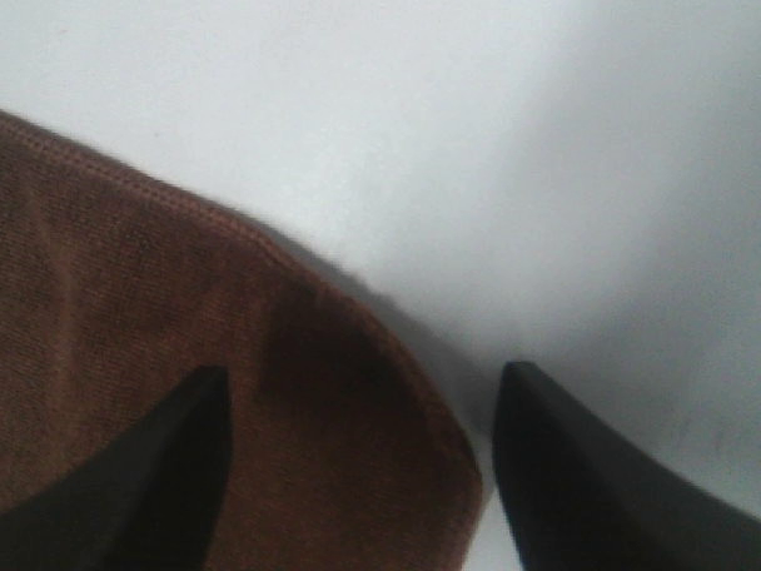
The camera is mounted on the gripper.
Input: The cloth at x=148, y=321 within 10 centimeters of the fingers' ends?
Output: yes
